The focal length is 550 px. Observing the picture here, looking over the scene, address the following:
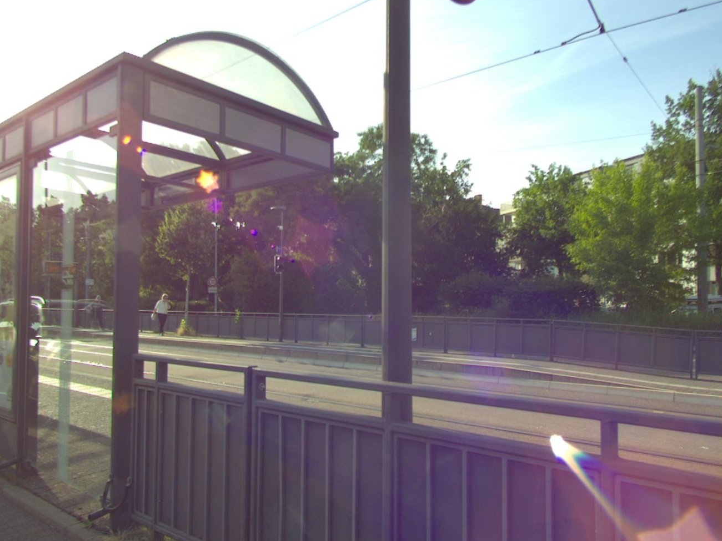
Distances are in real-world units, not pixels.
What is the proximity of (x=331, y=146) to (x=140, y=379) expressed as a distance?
8582mm

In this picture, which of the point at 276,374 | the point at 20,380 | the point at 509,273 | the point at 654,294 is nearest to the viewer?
the point at 20,380

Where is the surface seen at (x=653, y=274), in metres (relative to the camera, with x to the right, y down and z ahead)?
(11.33, 0.15, 22.26)

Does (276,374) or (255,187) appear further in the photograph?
(276,374)

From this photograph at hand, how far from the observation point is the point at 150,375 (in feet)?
39.1

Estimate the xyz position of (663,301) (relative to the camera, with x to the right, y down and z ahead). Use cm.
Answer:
(1201, 119, 2281)

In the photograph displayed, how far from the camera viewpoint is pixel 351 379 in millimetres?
11663

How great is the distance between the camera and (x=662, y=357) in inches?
471

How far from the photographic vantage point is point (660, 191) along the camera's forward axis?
25365mm

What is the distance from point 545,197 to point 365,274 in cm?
1134

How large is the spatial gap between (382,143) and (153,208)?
469cm

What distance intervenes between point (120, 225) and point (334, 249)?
28.1 metres

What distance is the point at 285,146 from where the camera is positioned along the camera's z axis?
398 centimetres

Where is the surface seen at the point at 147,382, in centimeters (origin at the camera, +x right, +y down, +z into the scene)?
(-426, 217, 1078)

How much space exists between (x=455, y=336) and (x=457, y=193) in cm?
2710

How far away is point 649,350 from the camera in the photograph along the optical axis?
12115 millimetres

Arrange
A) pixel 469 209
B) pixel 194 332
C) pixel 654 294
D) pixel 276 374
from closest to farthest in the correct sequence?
pixel 276 374 < pixel 194 332 < pixel 654 294 < pixel 469 209

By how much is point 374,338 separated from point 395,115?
14.8 m

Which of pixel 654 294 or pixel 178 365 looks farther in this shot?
pixel 654 294

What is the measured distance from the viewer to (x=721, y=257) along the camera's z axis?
38.0 metres

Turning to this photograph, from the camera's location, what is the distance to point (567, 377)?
10.3 m

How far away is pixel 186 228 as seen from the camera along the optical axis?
2145cm

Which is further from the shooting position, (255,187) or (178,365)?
(178,365)
